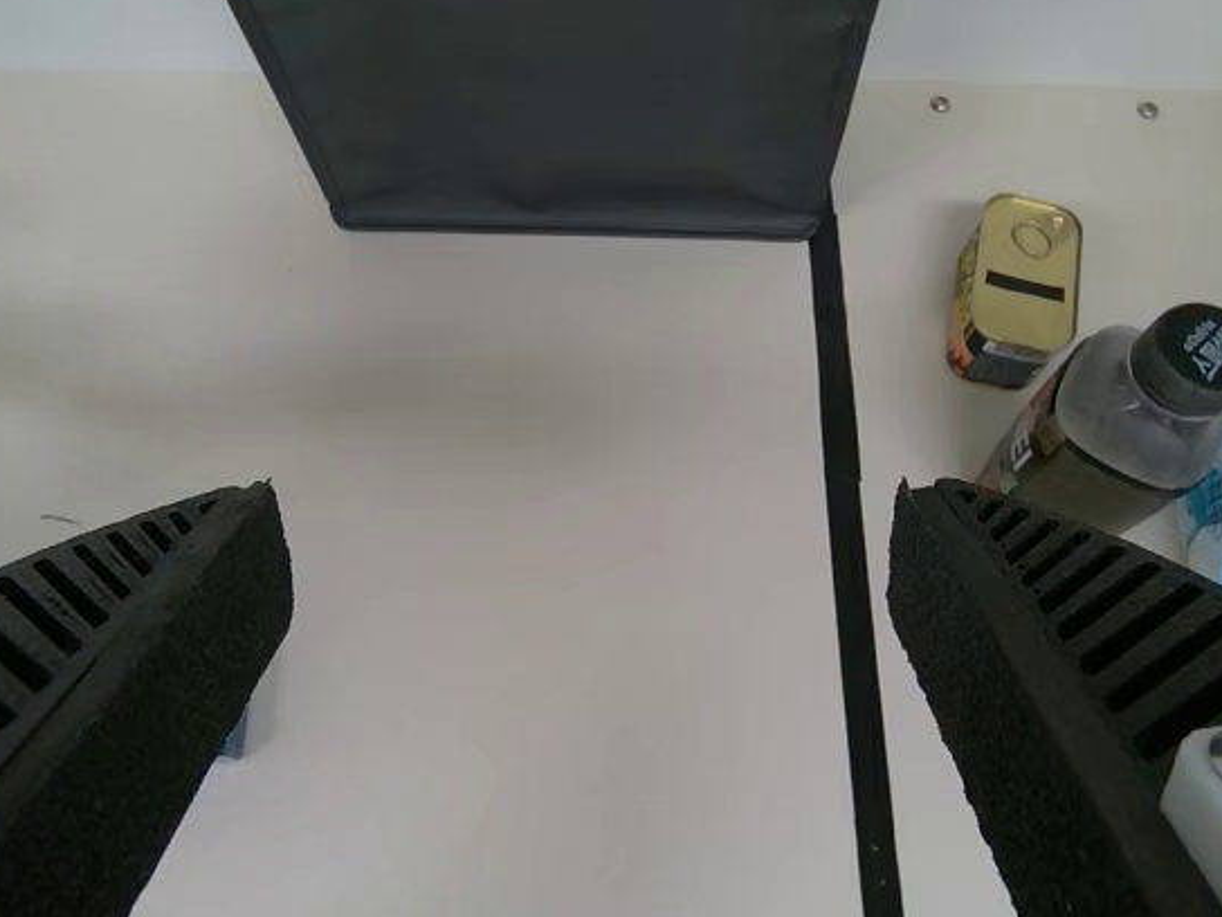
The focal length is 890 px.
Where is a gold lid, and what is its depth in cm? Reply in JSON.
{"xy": [1027, 259], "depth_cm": 48.4}
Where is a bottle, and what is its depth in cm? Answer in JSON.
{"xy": [1117, 434], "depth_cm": 34.5}
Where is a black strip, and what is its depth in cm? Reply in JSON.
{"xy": [827, 293], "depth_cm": 52.9}
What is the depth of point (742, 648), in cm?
43.8
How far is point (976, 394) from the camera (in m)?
0.501
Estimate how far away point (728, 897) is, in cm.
39.1
